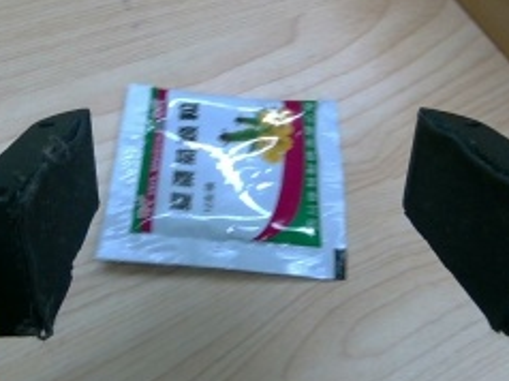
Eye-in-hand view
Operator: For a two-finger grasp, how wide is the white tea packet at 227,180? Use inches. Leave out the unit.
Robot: 3.2
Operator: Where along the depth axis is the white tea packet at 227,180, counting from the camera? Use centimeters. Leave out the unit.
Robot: 16.0
